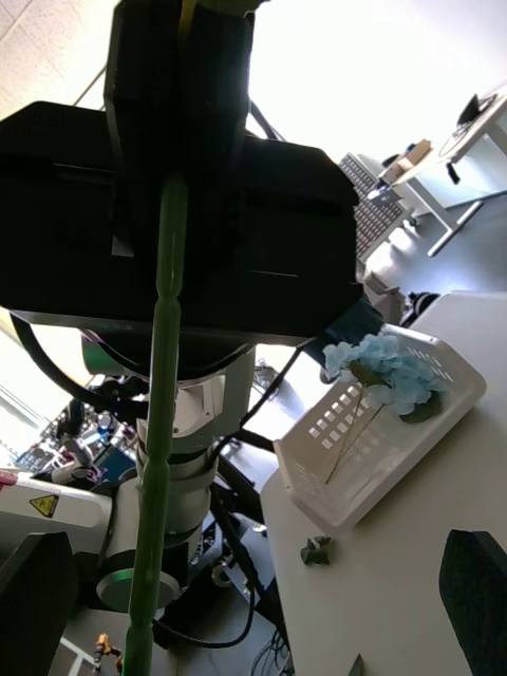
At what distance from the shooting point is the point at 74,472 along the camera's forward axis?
219.0cm

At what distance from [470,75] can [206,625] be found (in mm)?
3484

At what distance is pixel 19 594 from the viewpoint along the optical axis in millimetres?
79

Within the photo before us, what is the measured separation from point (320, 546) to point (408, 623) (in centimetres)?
21.6

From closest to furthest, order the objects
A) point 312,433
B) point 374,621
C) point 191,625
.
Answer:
point 374,621
point 312,433
point 191,625

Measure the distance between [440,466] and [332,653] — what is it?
0.31m

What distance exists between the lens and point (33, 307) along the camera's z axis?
11.6 cm

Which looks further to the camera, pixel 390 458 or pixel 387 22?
pixel 387 22

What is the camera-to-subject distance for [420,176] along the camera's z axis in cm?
365.4

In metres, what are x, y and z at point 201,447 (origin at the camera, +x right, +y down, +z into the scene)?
(-0.039, 0.089, 0.343)

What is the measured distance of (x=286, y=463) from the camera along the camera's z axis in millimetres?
816

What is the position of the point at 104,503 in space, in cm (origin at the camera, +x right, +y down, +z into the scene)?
(-15.0, 17.1, 43.0)

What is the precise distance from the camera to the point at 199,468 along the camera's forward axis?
1.227ft

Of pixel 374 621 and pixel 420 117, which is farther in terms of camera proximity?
pixel 420 117

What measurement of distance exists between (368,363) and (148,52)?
0.74 meters

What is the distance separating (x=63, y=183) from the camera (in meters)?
0.12

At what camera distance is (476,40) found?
7.384 ft

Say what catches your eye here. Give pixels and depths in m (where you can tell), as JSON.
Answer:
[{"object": "small leaf scrap", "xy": [316, 549], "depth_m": 0.714}, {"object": "stem", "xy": [158, 444]}]
